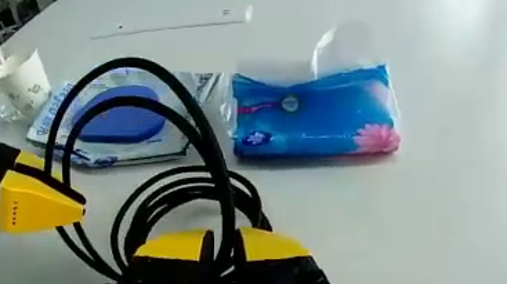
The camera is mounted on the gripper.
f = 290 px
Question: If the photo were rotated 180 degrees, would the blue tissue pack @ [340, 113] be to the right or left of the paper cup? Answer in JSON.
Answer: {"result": "left"}

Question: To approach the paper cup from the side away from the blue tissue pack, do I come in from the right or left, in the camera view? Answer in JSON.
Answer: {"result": "left"}

